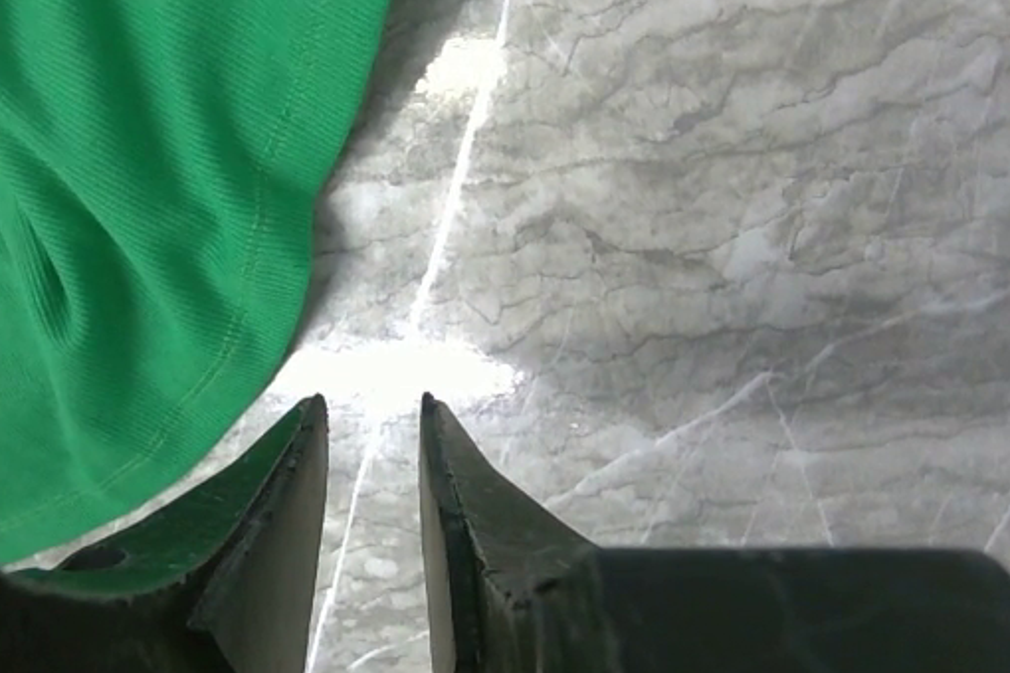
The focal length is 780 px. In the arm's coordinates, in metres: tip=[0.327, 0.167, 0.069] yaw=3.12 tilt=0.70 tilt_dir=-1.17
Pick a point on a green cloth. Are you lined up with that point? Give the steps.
Green cloth: at (58, 78)
Spot straight below the gripper: (454, 340)
Gap right in the image: about -0.094 m
Gap up in the image: about 0.067 m
Image right, in the arm's axes = (cos(yaw), sin(yaw)) = (cos(3.12), sin(3.12)) = (-1.000, 0.022)
Image up, in the arm's axes = (-sin(yaw), cos(yaw)) = (-0.022, -1.000)
Move = gap right * image right + gap up * image up = -0.094 * (-1.000, 0.022) + 0.067 * (-0.022, -1.000) = (0.093, -0.069) m
Goal = tip + move = (0.327, 0.167) + (0.093, -0.069) = (0.420, 0.098) m
Distance to move = sqrt(0.093^2 + (-0.069)^2) = 0.116 m
Lined up (within 0.02 m)? 0.116 >= 0.02, so no
